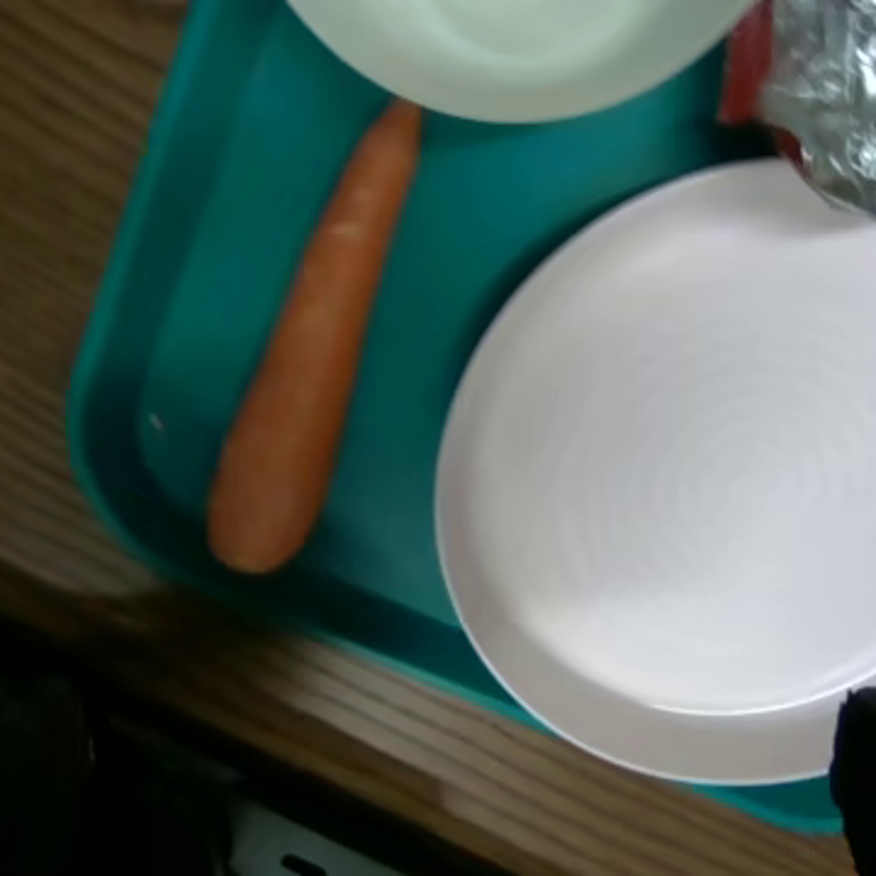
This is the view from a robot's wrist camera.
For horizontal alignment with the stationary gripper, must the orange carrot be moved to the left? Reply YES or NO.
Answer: NO
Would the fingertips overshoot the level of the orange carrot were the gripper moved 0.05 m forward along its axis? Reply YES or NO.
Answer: NO
